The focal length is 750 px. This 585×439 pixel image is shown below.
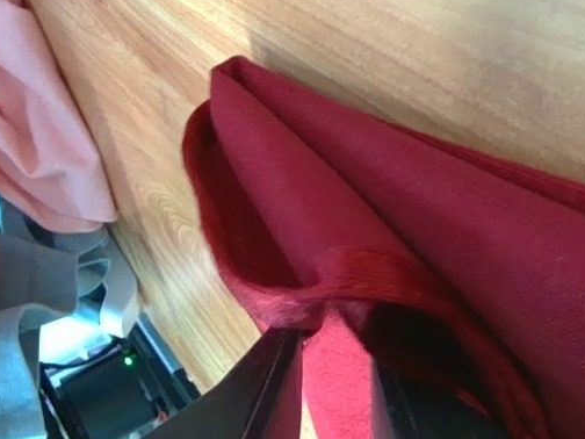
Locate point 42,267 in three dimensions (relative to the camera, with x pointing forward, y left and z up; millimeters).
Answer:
(392, 128, -25)

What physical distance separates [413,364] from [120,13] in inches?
6.60

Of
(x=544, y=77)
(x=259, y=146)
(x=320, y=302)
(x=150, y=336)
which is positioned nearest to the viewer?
(x=544, y=77)

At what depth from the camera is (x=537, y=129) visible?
90mm

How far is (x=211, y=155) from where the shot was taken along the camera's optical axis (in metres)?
0.158

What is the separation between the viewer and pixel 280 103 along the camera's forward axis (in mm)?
141

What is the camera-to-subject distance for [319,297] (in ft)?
0.353

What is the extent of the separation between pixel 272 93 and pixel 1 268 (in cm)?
27.0

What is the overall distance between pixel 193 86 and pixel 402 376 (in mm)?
120

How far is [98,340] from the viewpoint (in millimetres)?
539

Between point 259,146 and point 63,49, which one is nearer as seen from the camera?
point 259,146

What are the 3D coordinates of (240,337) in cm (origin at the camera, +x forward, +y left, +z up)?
(29.0, 2.0, -4.6)

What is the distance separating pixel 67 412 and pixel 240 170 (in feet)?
1.493

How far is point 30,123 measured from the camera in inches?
15.37

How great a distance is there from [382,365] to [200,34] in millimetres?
101

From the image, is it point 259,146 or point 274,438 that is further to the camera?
point 259,146

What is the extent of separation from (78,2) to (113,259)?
0.748 ft

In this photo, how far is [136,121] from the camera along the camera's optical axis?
28.6 cm

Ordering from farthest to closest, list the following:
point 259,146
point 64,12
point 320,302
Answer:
1. point 64,12
2. point 259,146
3. point 320,302

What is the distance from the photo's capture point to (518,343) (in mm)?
96

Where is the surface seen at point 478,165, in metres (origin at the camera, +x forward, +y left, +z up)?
(0.103, -0.026, 0.007)

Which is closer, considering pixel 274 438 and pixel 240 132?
pixel 274 438

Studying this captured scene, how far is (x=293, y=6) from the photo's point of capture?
0.133 m
